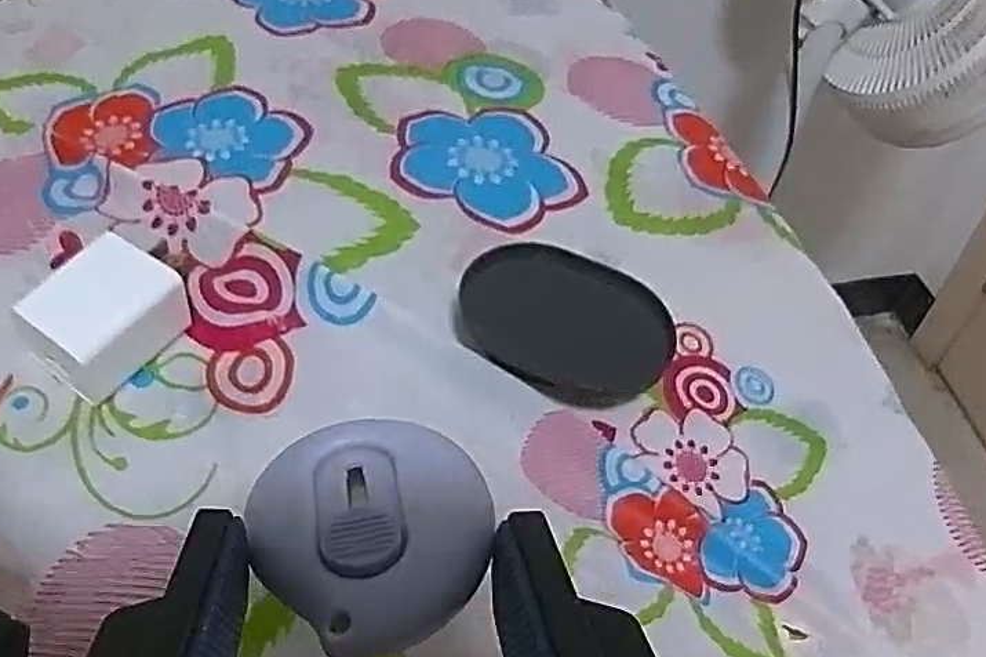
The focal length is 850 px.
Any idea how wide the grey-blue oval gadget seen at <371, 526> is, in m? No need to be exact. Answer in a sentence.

The width of the grey-blue oval gadget seen at <371, 526> is 0.04 m.

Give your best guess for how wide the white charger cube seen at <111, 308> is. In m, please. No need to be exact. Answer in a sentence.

A grasp on the white charger cube seen at <111, 308> requires a jaw opening of about 0.05 m.

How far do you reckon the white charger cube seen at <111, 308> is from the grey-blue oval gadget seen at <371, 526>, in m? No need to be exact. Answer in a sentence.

The white charger cube seen at <111, 308> and the grey-blue oval gadget seen at <371, 526> sit about 0.16 m from each other.

